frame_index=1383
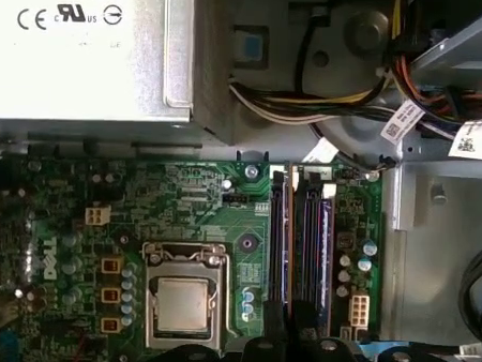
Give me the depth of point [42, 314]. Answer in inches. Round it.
10
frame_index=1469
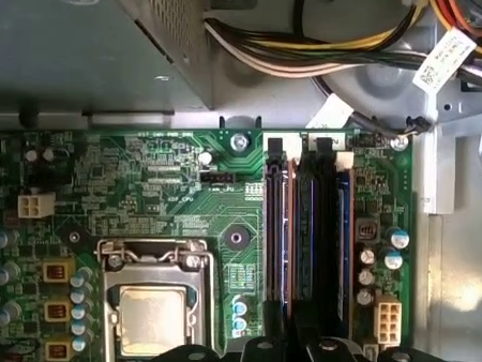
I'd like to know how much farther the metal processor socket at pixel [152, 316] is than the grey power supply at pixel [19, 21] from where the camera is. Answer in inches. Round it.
5
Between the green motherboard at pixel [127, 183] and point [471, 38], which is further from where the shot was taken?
green motherboard at pixel [127, 183]
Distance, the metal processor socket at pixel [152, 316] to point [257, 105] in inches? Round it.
4
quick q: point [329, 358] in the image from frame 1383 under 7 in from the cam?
yes
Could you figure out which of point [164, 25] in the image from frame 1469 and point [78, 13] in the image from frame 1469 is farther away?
point [164, 25] in the image from frame 1469
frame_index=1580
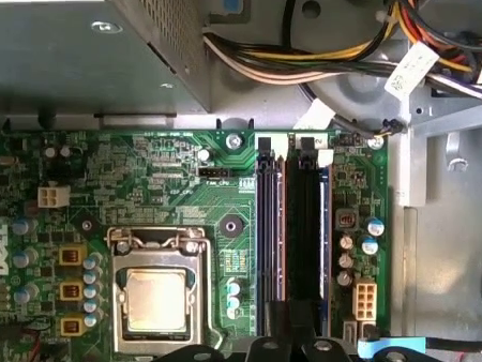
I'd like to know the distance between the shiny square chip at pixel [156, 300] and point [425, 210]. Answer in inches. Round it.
6
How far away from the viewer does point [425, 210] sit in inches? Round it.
9
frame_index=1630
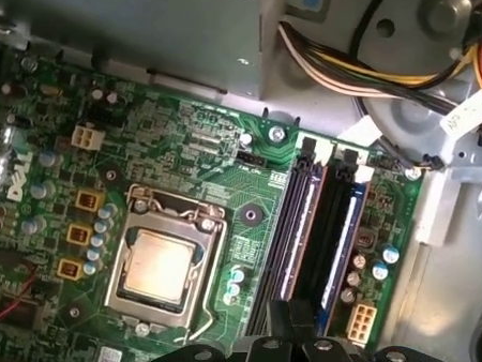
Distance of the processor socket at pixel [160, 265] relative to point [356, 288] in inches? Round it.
4
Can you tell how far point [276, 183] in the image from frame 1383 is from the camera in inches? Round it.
10
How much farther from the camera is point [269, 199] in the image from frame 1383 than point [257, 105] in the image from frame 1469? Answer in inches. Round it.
2
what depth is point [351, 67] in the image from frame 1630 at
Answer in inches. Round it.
8
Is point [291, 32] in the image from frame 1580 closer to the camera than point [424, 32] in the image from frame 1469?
no
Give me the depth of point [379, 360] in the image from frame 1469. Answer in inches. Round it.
4
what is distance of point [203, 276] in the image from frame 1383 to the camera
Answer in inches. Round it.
10
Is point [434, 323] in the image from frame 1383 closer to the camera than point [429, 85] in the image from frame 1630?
no
